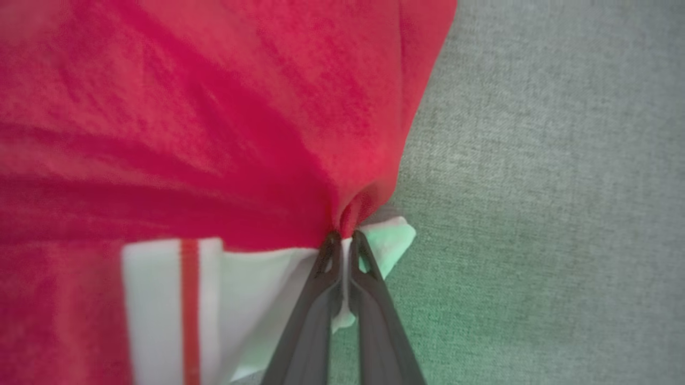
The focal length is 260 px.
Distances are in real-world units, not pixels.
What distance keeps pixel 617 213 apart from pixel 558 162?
34mm

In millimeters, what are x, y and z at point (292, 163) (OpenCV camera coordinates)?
(-18, -10, 98)

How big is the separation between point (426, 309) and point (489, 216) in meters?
0.044

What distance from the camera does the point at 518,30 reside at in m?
0.107

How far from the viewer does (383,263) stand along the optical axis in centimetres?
9.5

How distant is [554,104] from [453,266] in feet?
0.261

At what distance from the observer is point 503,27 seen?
0.350ft

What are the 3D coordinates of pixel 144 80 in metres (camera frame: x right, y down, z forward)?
(-0.077, -0.044, 0.100)

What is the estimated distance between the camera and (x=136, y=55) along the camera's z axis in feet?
0.326

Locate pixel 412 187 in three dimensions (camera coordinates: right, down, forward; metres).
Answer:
(0.028, -0.002, 0.101)

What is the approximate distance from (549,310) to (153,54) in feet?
0.615

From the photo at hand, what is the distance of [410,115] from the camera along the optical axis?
0.100 m

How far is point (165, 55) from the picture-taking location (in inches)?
3.98

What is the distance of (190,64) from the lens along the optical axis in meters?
0.101

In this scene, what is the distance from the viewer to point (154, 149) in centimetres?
9.7

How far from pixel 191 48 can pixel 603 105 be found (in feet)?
0.562

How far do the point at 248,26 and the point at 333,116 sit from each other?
1.82 inches

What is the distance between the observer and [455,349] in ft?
0.327
